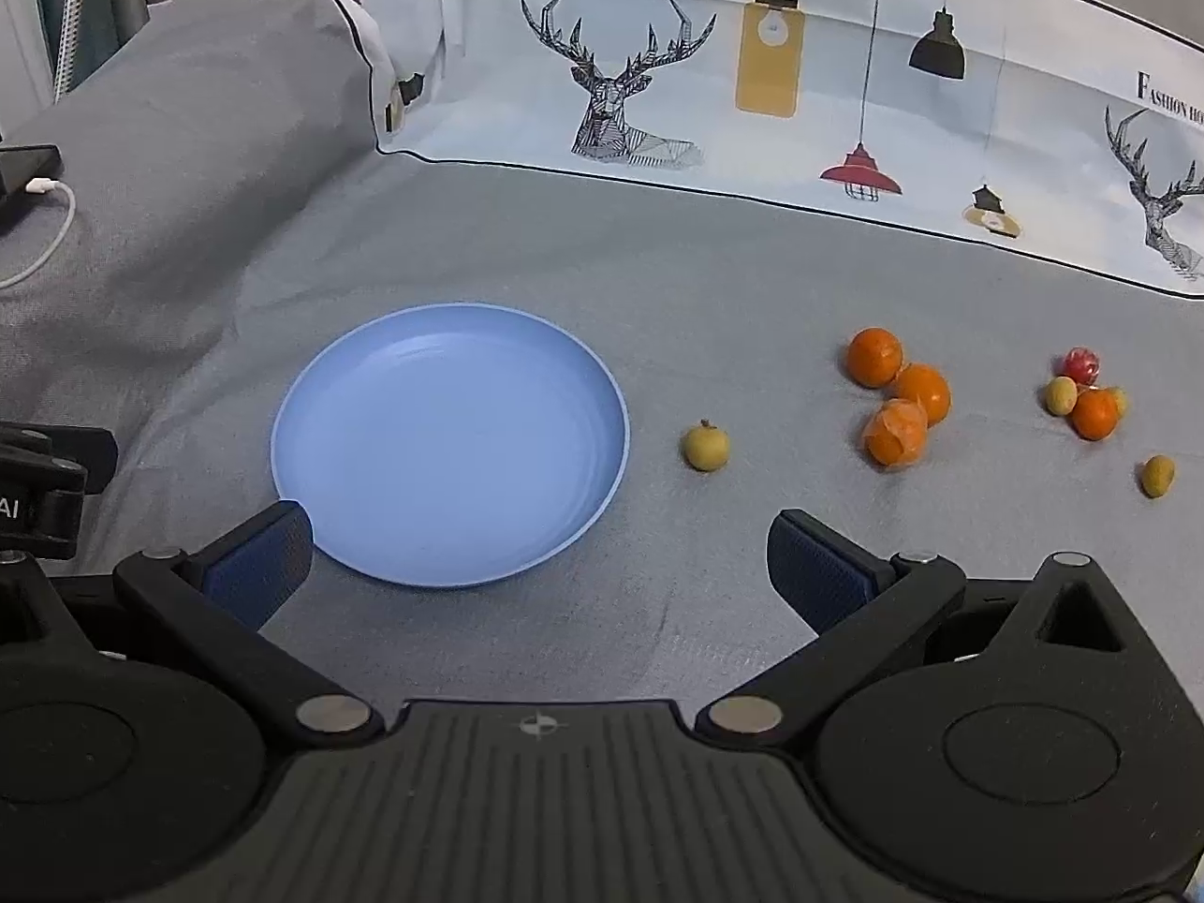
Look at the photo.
is the plate at 452,444 thinner than 10 cm across
no

How far is the red fruit at 1081,363 to the plate at 452,444? Reply in plain English.
Close to 44.9 cm.

